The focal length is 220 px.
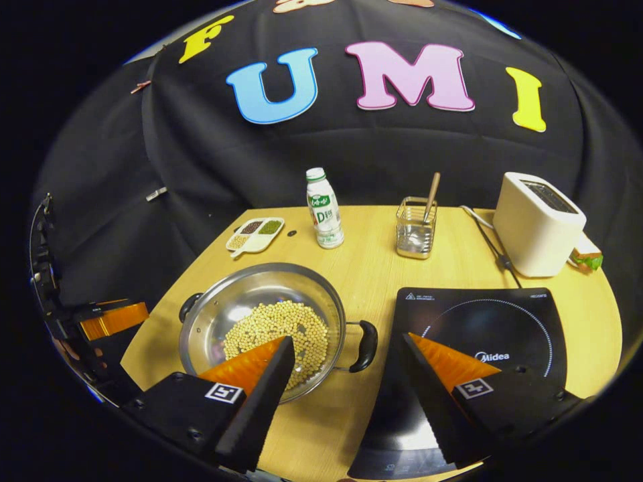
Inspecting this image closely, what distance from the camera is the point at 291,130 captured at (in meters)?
0.64

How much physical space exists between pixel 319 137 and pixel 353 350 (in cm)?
68.0

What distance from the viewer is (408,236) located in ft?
1.34

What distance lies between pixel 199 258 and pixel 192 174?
413 mm

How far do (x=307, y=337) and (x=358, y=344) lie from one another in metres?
0.08

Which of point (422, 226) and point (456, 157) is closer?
point (422, 226)

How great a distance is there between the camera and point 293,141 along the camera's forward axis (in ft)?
2.18

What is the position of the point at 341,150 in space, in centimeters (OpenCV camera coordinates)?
(6.1, -34.2, 65.3)

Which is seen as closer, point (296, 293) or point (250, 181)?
point (296, 293)

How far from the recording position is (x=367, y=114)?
0.55 metres

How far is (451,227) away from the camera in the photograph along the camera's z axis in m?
0.48

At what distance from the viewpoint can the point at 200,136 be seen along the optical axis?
63.6cm

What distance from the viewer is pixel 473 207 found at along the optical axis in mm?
642

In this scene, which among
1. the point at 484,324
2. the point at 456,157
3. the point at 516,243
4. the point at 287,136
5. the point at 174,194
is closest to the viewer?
the point at 484,324

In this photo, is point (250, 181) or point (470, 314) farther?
point (250, 181)

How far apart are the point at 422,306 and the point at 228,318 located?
1.070 ft

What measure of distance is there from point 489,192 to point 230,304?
2.871 ft

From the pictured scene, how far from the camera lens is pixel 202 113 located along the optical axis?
1.878 ft

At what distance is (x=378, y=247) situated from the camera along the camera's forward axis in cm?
48.4

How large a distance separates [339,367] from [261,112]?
0.82 metres

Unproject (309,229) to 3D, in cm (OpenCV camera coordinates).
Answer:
(-3.4, -3.8, 61.3)

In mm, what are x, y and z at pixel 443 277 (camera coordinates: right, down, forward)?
(233, 79, 358)

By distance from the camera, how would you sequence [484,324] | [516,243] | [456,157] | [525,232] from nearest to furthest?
[484,324] < [525,232] < [516,243] < [456,157]
